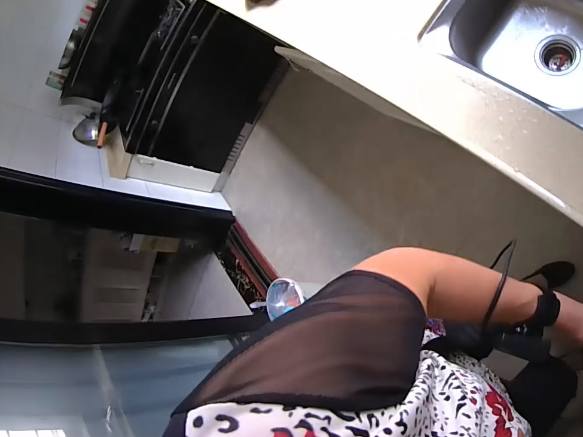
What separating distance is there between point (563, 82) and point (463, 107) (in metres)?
0.295

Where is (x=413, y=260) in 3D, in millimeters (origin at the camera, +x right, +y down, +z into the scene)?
(119, 42, 347)

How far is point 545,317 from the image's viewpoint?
0.349 m

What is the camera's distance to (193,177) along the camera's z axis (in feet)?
7.750

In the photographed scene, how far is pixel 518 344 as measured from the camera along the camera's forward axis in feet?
1.171

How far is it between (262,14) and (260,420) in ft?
4.053

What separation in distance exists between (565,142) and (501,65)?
353 mm

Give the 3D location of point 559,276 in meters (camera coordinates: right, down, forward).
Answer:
(0.889, 0.221, 1.001)

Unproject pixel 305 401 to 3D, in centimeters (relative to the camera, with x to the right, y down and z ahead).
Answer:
(0.0, 6.8, 12.8)

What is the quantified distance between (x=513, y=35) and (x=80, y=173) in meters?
2.246

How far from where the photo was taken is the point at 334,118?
174.4cm

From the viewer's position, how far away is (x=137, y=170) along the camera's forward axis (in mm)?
2030

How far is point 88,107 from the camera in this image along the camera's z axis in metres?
2.332

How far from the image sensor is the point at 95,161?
2.016m

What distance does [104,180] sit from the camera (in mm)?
1925

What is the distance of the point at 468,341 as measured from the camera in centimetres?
45.4
